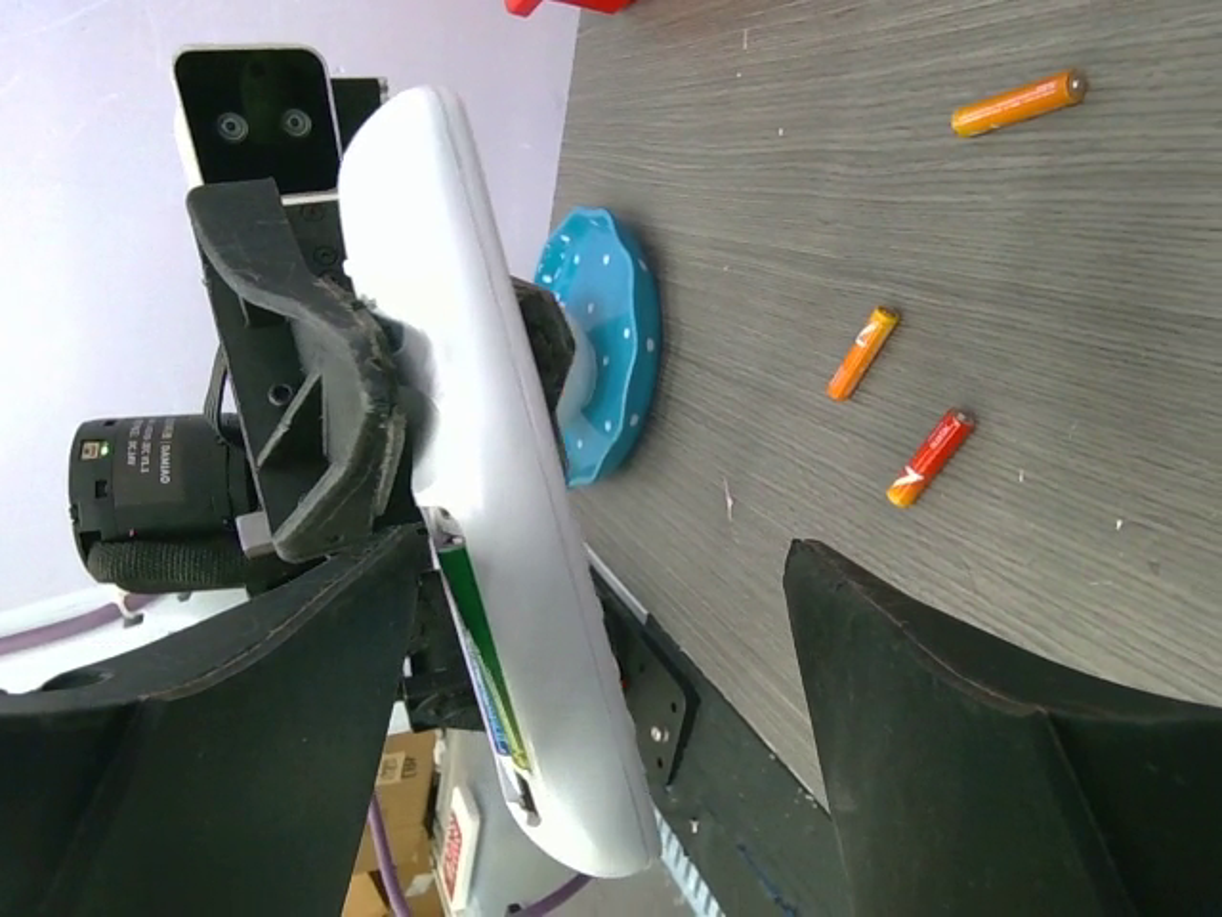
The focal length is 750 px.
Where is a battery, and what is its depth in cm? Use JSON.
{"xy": [957, 425], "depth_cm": 26.5}
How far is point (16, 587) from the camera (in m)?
0.607
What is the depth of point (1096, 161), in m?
0.230
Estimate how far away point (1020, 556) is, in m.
0.252
